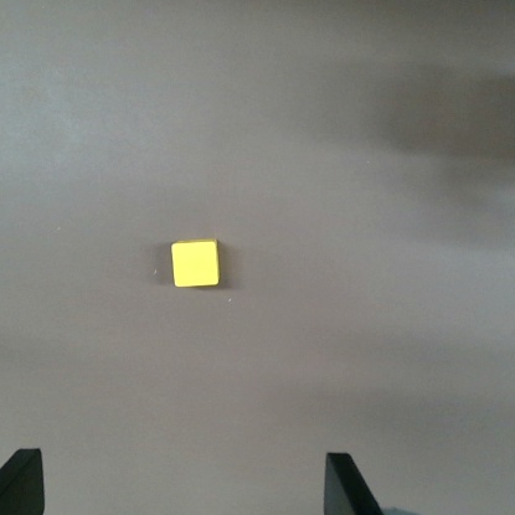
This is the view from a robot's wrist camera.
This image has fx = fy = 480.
The remaining forward travel before the fingers are even with the yellow block is 38.8 centimetres.
Looking through the wrist camera, the vertical separation between the gripper's forward line and the yellow block is 4.5 centimetres up.
